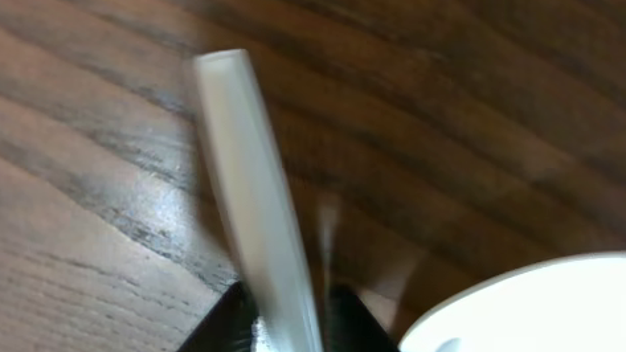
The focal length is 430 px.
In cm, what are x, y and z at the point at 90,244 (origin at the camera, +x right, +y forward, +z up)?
(-5.1, 9.7, -1.6)

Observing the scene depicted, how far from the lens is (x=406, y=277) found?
0.10 meters

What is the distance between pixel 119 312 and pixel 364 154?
7.1cm

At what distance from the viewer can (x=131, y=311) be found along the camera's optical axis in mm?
104

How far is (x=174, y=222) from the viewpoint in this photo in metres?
0.10

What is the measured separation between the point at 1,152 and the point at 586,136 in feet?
0.41

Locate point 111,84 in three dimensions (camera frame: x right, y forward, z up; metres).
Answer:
(-0.041, 0.084, 0.019)

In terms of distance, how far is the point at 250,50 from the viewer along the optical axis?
82mm

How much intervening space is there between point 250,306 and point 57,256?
0.05 m

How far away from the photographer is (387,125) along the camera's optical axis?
0.291 feet

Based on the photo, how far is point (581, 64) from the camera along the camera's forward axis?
3.35 inches

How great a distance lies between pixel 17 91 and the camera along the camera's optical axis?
8.4 centimetres

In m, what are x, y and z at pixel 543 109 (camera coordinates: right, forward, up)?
(0.046, 0.088, 0.013)

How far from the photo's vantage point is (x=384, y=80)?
0.09m

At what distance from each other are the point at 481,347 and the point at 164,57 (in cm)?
9.4

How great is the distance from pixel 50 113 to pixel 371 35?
0.222 feet

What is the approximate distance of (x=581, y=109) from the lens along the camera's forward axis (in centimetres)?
8.8

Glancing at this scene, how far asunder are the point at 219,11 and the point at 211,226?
1.82 inches
